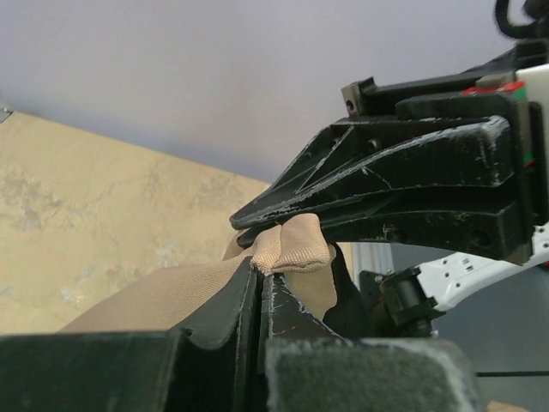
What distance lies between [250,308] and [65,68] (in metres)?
0.686

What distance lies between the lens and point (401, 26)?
0.490 meters

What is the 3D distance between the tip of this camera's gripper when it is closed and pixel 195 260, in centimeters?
43.8

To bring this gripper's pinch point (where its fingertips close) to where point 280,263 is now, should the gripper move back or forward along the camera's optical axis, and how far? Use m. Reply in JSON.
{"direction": "back", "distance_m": 0.023}

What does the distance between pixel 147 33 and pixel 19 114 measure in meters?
0.321

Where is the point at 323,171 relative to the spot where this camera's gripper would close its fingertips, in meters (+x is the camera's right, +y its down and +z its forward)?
(0.030, -0.043, 0.017)

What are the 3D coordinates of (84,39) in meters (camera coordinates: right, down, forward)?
(-0.325, -0.282, 0.549)

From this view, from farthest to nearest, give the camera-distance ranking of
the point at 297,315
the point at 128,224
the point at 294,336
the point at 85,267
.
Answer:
the point at 128,224
the point at 85,267
the point at 297,315
the point at 294,336

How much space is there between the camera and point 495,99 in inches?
4.20

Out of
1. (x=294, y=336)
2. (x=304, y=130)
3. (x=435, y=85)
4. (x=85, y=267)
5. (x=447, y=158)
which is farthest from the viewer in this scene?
(x=304, y=130)

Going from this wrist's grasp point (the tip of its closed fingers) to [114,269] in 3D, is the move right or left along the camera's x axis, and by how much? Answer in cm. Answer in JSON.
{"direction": "left", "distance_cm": 24.5}

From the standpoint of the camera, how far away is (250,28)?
51.3cm

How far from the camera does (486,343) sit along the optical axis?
62.9 centimetres

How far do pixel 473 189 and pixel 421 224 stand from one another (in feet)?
0.076

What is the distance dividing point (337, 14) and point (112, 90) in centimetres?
42.1

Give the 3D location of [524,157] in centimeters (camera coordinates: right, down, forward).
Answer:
(8.2, -1.7, 11.0)

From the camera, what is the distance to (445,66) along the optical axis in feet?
1.731

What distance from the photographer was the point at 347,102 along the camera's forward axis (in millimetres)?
181

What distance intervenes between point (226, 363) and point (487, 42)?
24.11 inches

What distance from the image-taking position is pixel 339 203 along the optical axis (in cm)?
14.9

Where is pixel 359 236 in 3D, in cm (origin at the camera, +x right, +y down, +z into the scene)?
(3.6, 1.3, 15.3)

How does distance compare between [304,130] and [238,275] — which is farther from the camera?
[304,130]

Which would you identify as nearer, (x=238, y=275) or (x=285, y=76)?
(x=238, y=275)

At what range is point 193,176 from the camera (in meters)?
0.673

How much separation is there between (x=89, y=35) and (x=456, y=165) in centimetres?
62.9

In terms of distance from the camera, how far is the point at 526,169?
0.113 m

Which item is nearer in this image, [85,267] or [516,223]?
[516,223]
